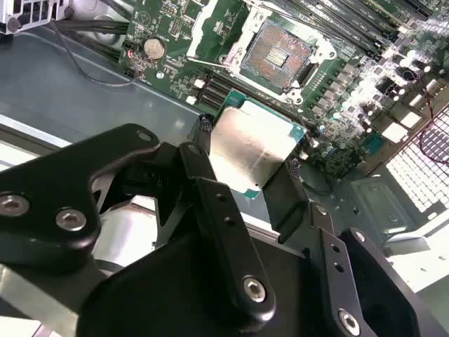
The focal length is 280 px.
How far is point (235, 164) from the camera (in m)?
0.154
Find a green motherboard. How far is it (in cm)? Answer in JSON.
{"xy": [332, 64], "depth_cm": 28.4}
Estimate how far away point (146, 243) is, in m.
0.424
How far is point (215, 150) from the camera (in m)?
0.149
